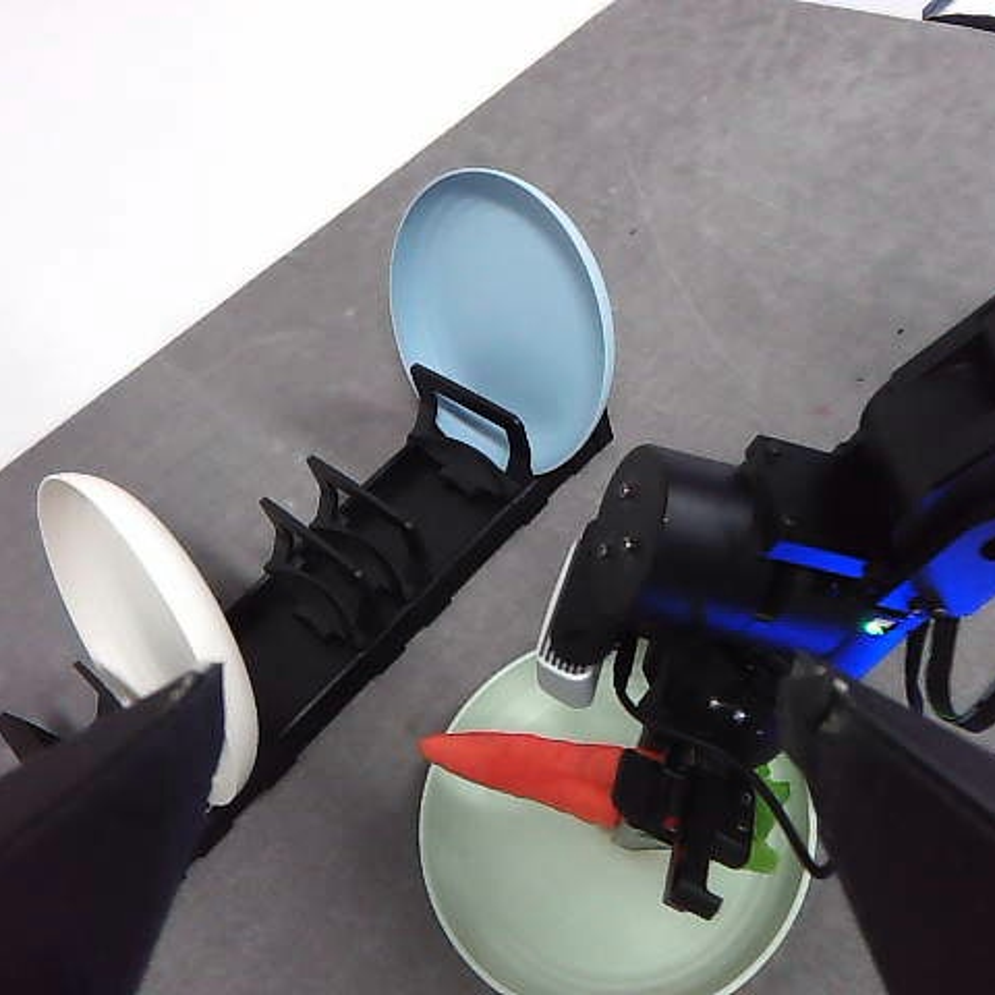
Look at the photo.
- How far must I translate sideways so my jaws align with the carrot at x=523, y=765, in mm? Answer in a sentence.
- For the fingers to line up with the carrot at x=523, y=765, the hand should shift 7 mm to the right.
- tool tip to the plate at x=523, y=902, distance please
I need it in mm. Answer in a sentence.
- Right now, the plate at x=523, y=902 is 383 mm from the gripper tips.
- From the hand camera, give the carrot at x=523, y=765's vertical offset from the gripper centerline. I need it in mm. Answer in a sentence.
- In gripper coordinates, the vertical delta from the gripper's pointing axis to the carrot at x=523, y=765 is 184 mm down.
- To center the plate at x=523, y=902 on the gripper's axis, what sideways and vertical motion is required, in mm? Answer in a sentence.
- The sideways and vertical offset from the gripper's axis to the plate at x=523, y=902 is 8 mm to the right and 283 mm down.
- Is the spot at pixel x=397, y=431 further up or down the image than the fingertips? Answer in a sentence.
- The spot at pixel x=397, y=431 is further up in the image.
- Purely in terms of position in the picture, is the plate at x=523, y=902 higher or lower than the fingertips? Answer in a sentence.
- In the picture, the plate at x=523, y=902 appears lower than the fingertips.
